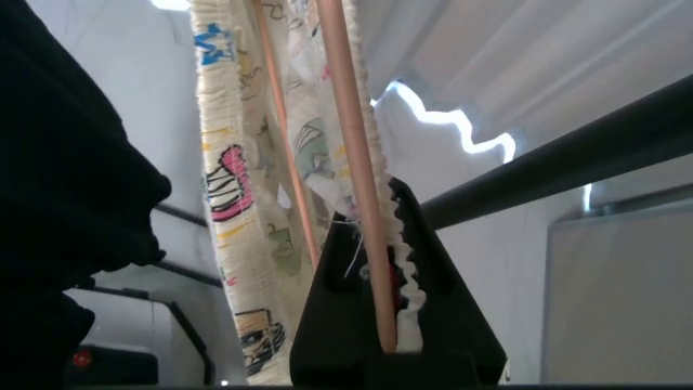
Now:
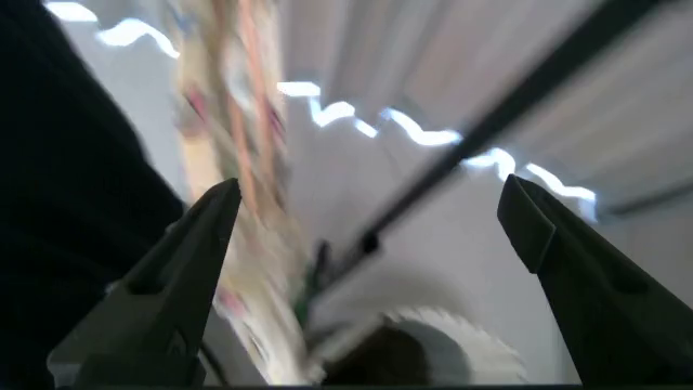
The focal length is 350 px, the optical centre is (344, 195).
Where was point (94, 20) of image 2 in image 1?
out of view
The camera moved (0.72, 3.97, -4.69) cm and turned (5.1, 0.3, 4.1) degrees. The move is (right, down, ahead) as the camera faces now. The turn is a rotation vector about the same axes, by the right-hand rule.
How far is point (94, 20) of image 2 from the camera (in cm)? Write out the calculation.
Same point in image 1: out of view, so can't triangulate
Estimated depth ≈ 115.4 cm
